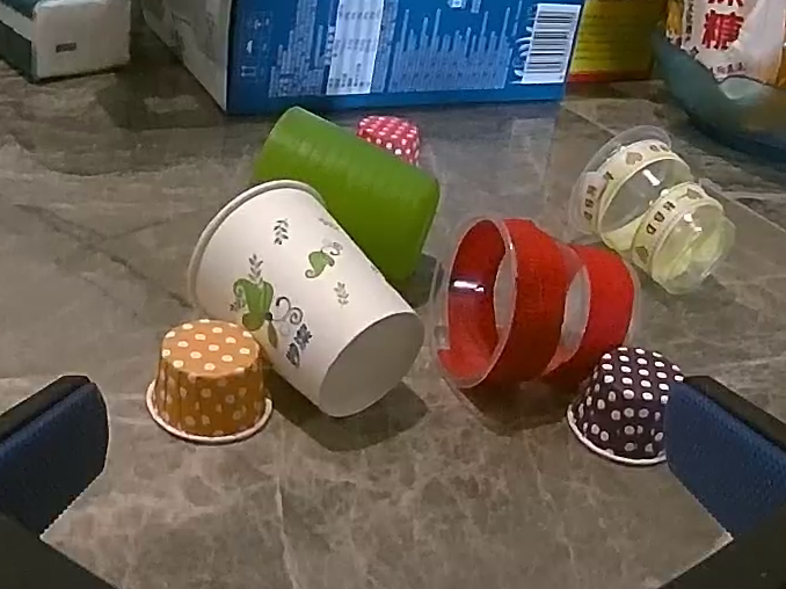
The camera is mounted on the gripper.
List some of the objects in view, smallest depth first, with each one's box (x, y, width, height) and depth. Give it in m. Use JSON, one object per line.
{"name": "orange polka dot cupcake liner", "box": [146, 319, 126, 124], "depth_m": 0.304}
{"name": "black polka dot cupcake liner", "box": [566, 347, 117, 119], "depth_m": 0.327}
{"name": "white paper cup", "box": [188, 180, 236, 237], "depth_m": 0.329}
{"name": "green cup", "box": [254, 108, 187, 175], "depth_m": 0.403}

